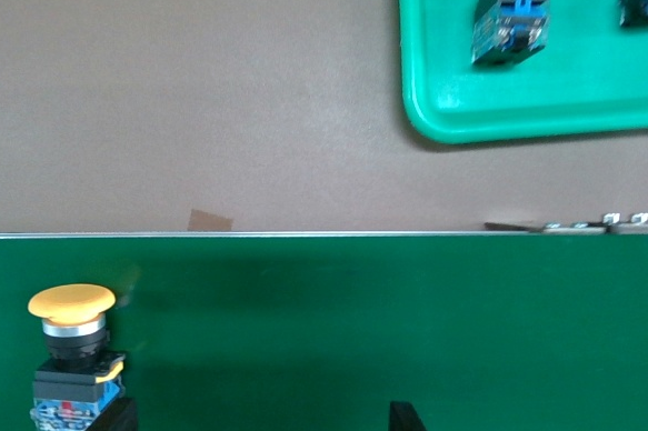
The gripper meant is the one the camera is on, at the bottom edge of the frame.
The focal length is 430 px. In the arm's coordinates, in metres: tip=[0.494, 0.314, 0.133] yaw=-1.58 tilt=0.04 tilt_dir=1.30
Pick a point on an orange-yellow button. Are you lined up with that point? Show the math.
Orange-yellow button: pixel (71, 304)
Going straight down, the gripper lands at: (278, 353)
Error right in the image ~ -0.099 m
Error up in the image ~ 0.033 m
Image right, in the arm's axes = (cos(yaw), sin(yaw)) = (cos(-1.58), sin(-1.58)) = (-0.009, -1.000)
Image up, in the arm's axes = (-sin(yaw), cos(yaw)) = (1.000, -0.009)
Move = error right * image right + error up * image up = -0.099 * (-0.009, -1.000) + 0.033 * (1.000, -0.009) = (0.034, 0.099) m
Goal = tip + move = (0.494, 0.314) + (0.034, 0.099) = (0.528, 0.413) m
Length of the move = sqrt(0.034**2 + 0.099**2) = 0.105 m
Lined up (within 0.02 m)? 0.105 >= 0.02, so no
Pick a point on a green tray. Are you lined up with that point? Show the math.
Green tray: pixel (585, 84)
Going straight down, the gripper lands at: (278, 353)
Error right in the image ~ 0.197 m
Error up in the image ~ 0.156 m
Image right, in the arm's axes = (cos(yaw), sin(yaw)) = (cos(-1.58), sin(-1.58)) = (-0.009, -1.000)
Image up, in the arm's axes = (-sin(yaw), cos(yaw)) = (1.000, -0.009)
Move = error right * image right + error up * image up = 0.197 * (-0.009, -1.000) + 0.156 * (1.000, -0.009) = (0.154, -0.198) m
Goal = tip + move = (0.494, 0.314) + (0.154, -0.198) = (0.648, 0.116) m
Length of the move = sqrt(0.154**2 + (-0.198)**2) = 0.251 m
Lined up (within 0.02 m)? 0.251 >= 0.02, so no
